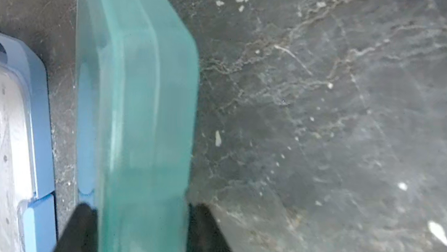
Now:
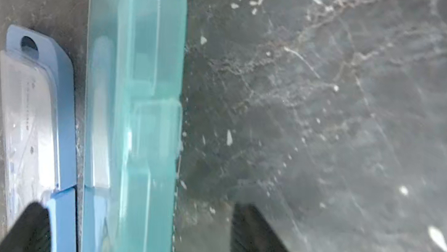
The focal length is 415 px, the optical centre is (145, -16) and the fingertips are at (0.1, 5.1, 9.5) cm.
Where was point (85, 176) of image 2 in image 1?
[66, 182]
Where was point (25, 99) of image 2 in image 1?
out of view
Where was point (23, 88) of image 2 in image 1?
out of view
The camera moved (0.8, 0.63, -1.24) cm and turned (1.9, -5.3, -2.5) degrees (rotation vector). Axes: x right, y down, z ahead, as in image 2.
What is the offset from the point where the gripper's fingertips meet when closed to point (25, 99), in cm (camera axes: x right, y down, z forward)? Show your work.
In image 1: out of view, so can't triangulate
Depth ≈ 33.7 cm
Right of the camera ≈ -9.7 cm
Down from the camera ≈ 8.7 cm
From the fingertips = (right, down, depth) - fingertips = (-9.7, 8.7, 33.7) - (0.1, 5.1, 9.5) = (-9.8, 3.6, 24.2) cm
Between the fingers? no
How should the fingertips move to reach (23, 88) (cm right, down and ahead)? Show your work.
In image 1: out of view, so can't triangulate
Depth ≈ 34.1 cm
Right of the camera ≈ -10.1 cm
Down from the camera ≈ 7.9 cm
From the fingertips = (right, down, depth) - fingertips = (-10.1, 7.9, 34.1) - (0.1, 5.1, 9.5) = (-10.2, 2.8, 24.6) cm
Between the fingers? no
